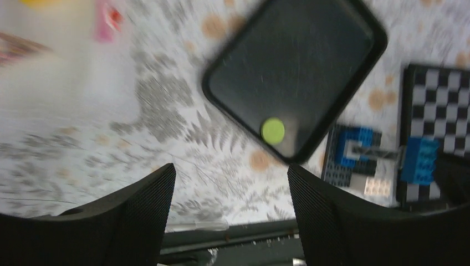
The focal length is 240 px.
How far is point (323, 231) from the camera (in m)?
0.091
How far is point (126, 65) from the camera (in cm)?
34.5
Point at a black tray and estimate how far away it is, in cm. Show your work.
Location: (287, 72)
Endpoints: (248, 22), (347, 102)
Apparent span = sqrt((347 - 248)^2 + (102 - 22)^2) = 127 px
True span: about 23.6 cm
Depth = focal length * true span / apparent span = 240 * 23.6 / 127 = 44.6 cm
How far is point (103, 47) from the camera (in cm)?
32.7
